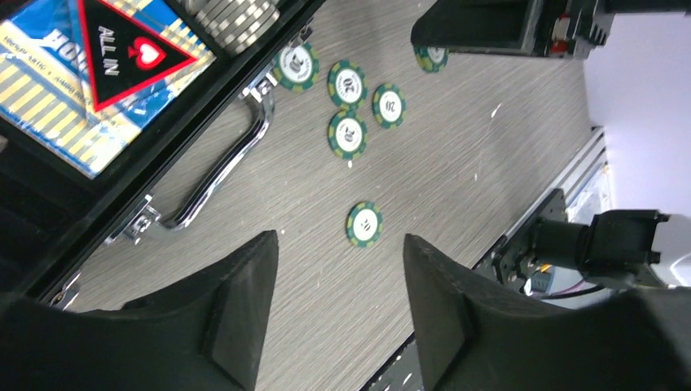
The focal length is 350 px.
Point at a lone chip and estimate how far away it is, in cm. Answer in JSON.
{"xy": [363, 224], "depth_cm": 30.7}
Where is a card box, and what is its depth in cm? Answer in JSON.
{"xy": [90, 73], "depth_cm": 15.8}
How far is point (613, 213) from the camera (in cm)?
41.3
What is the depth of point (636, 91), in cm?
57.7
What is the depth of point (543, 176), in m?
0.52
